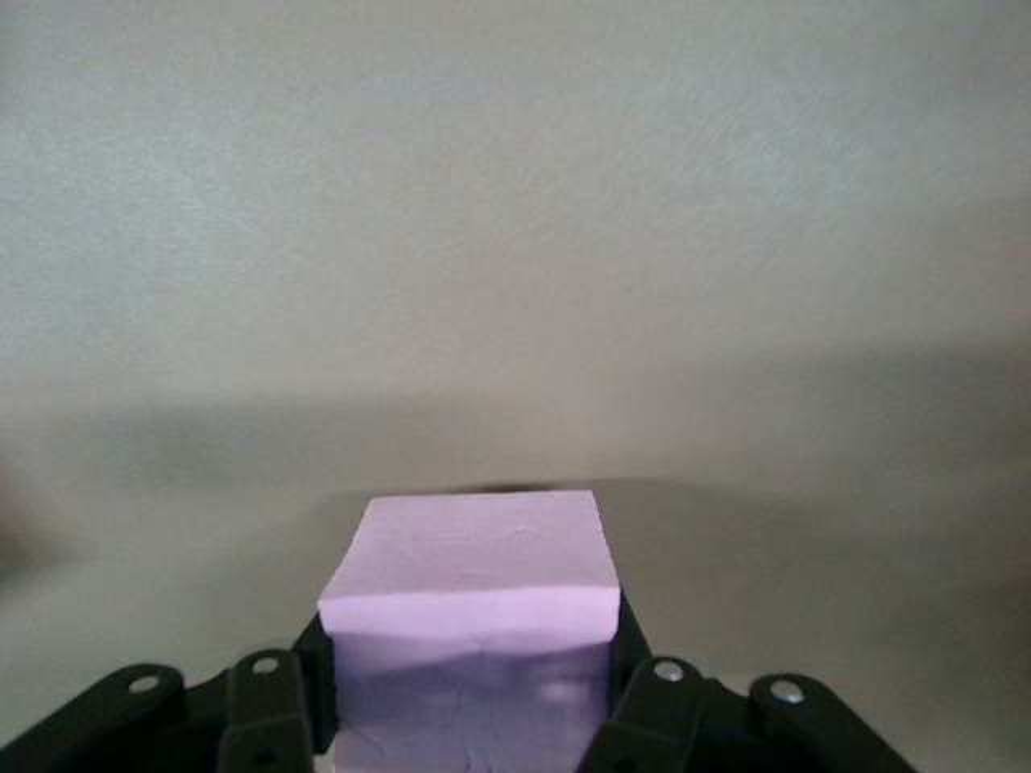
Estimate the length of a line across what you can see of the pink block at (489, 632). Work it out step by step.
Real size ≈ 5.9 cm
Opposite edges: (327, 632), (614, 632)
Size in pixels = 614 − 327 = 287 px
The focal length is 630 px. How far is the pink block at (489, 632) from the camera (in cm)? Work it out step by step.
Depth = focal length × real size / size in pixels = 630 × 5.9 / 287 = 13.0 cm
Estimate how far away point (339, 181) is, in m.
0.196
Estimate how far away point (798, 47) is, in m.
0.182
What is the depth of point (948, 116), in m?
0.183
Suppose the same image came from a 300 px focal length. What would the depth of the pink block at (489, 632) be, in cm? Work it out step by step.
Depth = focal length × real size / size in pixels = 300 × 5.9 / 287 = 6.2 cm
